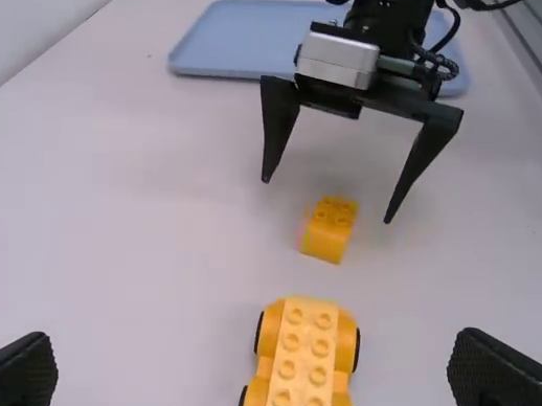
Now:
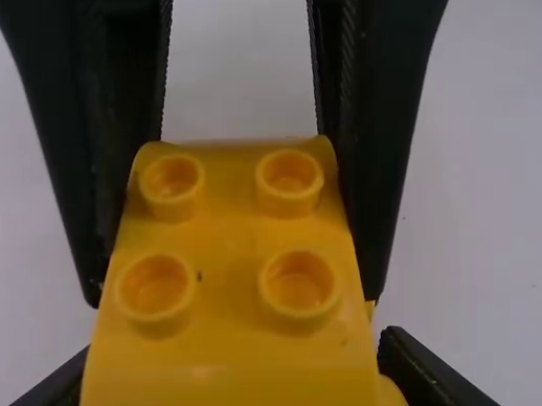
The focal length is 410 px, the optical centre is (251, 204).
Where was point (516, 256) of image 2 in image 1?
[432, 367]
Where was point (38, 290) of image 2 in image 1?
[214, 341]
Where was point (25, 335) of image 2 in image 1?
[210, 361]
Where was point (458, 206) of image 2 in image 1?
[412, 337]
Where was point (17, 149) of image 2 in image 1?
[199, 265]
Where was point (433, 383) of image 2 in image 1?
on the gripper
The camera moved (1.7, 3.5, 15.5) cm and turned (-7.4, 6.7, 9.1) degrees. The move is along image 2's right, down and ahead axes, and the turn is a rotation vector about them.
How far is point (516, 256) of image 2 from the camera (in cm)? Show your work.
Match in image 1: (432, 367)
Lens distortion: small
With the camera's turn undone = (432, 367) rotated by (7.4, -6.7, -9.1) degrees = (389, 279)
Disparity in x = 389 − 516 = -127 px
Pixels from centre = 389 − 251 = 138 px
Depth = (focal length × move right − pixels from centre × move ahead) ÷ disparity = (410 × 1.7 − 138 × 15.5) ÷ (-127) = (697 − 2139) ÷ (-127) = -1442 ÷ (-127) = 11.4 cm
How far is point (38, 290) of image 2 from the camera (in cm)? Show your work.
Match in image 1: (214, 341)
Lens distortion: small
With the camera's turn undone = (214, 341) rotated by (7.4, -6.7, -9.1) degrees = (185, 294)
Disparity in x = 185 − 38 = 147 px
Pixels from centre = 185 − 251 = -66 px
Depth = (focal length × move right − pixels from centre × move ahead) ÷ disparity = (410 × 1.7 − (-66) × 15.5) ÷ 147 = (697 − (-1023)) ÷ 147 = 1720 ÷ 147 = 11.7 cm
